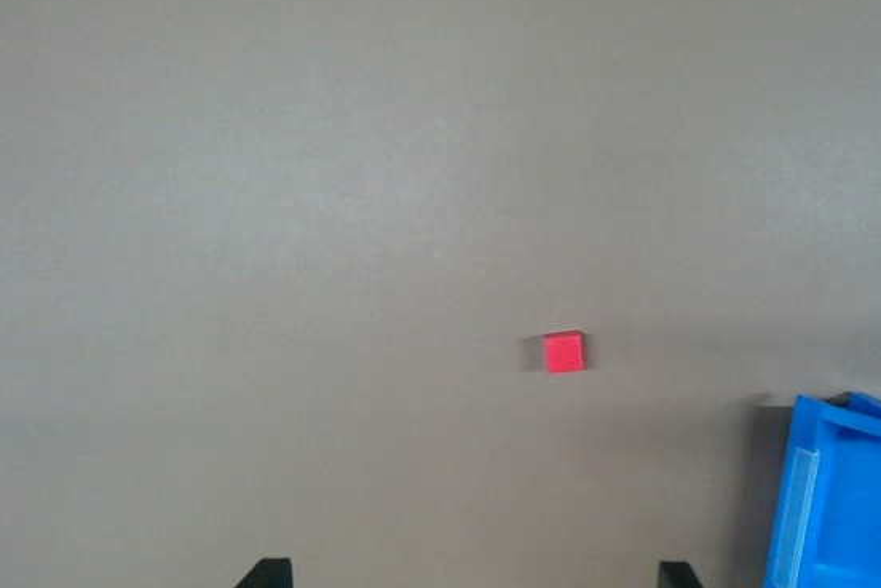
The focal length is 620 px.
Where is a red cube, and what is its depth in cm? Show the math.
Location: (562, 347)
Edges: (562, 333), (565, 371)
Span in pixels = √((565 − 562)² + (371 − 333)²) = 38 px
Actual span ≈ 3.8 cm
Depth = focal length × actual span / span in pixels = 620 × 3.8 / 38 = 62.0 cm
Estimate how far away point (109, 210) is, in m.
0.625
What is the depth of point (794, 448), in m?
0.601
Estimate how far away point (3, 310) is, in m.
0.647
